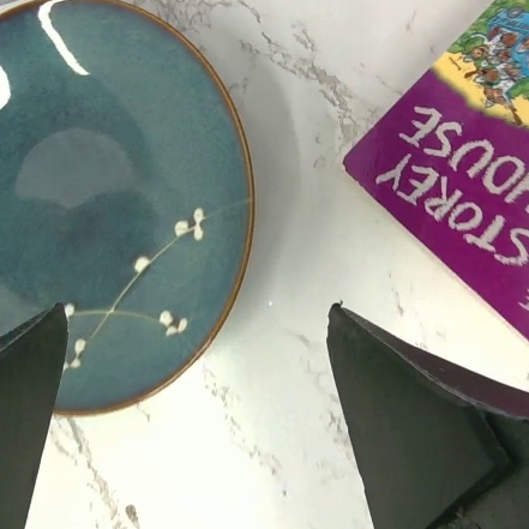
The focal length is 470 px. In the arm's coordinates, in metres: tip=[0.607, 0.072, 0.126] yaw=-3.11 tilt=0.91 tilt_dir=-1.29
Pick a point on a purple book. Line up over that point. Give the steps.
Purple book: at (492, 169)
Where the gripper would land: (257, 294)
Offset right in the picture: about 0.104 m
Offset up in the picture: about 0.055 m
Picture right, in the arm's axes = (cos(yaw), sin(yaw)) = (cos(-3.11), sin(-3.11)) = (-1.000, -0.032)
Picture up, in the arm's axes = (-sin(yaw), cos(yaw)) = (0.032, -1.000)
Move = offset right * picture right + offset up * picture up = 0.104 * (-1.000, -0.032) + 0.055 * (0.032, -1.000) = (-0.102, -0.058) m
Goal = tip + move = (0.607, 0.072) + (-0.102, -0.058) = (0.505, 0.014) m
Distance to move = sqrt((-0.102)^2 + (-0.058)^2) = 0.117 m
Lined up already (within 0.02 m)? 0.117 >= 0.02, so no
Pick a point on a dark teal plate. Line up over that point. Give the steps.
Dark teal plate: at (72, 204)
Where the gripper would land: (257, 294)
Offset right in the picture: about -0.103 m
Offset up in the picture: about 0.050 m
Picture right, in the arm's axes = (cos(yaw), sin(yaw)) = (cos(-3.11), sin(-3.11)) = (-1.000, -0.032)
Picture up, in the arm's axes = (-sin(yaw), cos(yaw)) = (0.032, -1.000)
Move = offset right * picture right + offset up * picture up = -0.103 * (-1.000, -0.032) + 0.050 * (0.032, -1.000) = (0.105, -0.047) m
Goal = tip + move = (0.607, 0.072) + (0.105, -0.047) = (0.712, 0.025) m
Distance to move = sqrt(0.105^2 + (-0.047)^2) = 0.115 m
Lined up already (within 0.02 m)? 0.115 >= 0.02, so no
